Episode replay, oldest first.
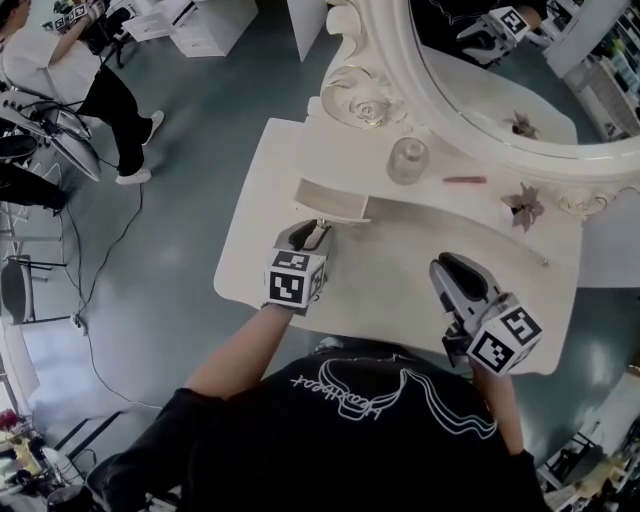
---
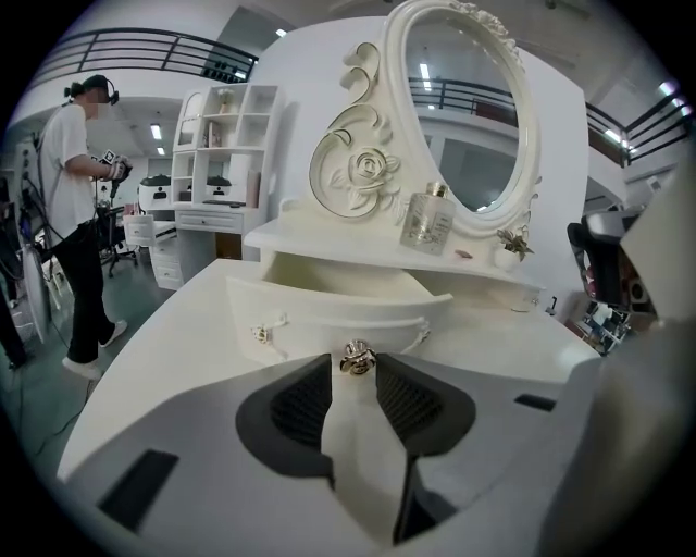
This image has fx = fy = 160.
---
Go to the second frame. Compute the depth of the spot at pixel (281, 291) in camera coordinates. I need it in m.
~0.09 metres

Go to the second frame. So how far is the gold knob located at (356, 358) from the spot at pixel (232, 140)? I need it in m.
~1.84 metres

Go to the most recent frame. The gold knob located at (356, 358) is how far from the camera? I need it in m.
~0.11 metres

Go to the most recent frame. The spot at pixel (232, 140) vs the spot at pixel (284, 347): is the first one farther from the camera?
Yep

